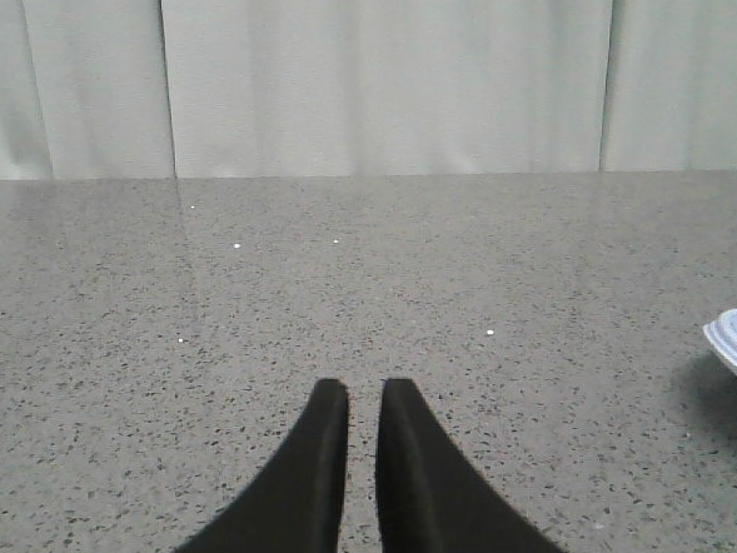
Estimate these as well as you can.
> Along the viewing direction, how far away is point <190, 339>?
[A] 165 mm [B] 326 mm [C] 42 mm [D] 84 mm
B
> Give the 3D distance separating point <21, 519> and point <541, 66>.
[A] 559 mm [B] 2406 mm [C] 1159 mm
A
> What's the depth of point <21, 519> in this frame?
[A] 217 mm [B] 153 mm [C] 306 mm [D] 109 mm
A
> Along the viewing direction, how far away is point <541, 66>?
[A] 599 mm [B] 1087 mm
A
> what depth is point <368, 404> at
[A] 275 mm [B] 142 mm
A
